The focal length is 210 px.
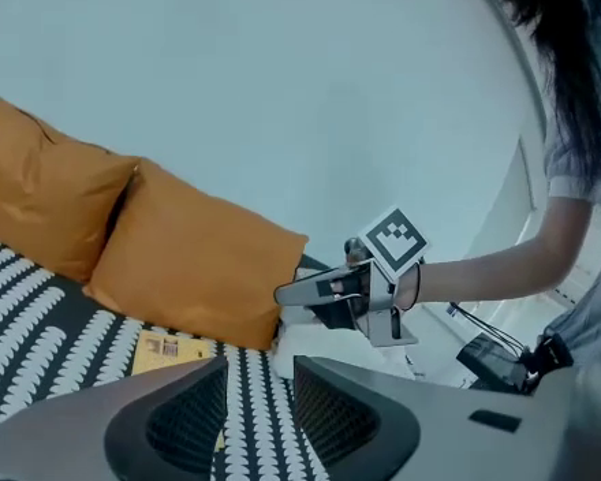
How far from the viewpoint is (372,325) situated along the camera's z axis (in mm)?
242

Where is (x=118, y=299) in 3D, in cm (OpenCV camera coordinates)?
(-40.3, 12.9, 33.8)

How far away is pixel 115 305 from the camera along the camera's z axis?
33.4 cm

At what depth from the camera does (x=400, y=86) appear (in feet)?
2.213

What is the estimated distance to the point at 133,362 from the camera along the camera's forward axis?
10.85 inches

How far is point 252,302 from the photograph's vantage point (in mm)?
513

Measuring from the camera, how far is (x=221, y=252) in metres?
0.473

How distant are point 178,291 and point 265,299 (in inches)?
9.07

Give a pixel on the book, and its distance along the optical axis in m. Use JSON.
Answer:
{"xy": [170, 349], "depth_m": 0.336}

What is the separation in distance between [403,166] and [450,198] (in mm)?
405

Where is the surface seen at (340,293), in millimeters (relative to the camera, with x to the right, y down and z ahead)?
(50, 64, 249)

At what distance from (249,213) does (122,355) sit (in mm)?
462

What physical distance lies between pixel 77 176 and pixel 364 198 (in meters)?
0.861

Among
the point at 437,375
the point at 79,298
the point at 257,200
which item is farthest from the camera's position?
the point at 437,375

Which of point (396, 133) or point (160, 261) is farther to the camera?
point (396, 133)

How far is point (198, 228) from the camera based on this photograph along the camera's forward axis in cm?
44.6

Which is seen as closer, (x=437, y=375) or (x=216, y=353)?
(x=216, y=353)

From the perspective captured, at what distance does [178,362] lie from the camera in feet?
1.051
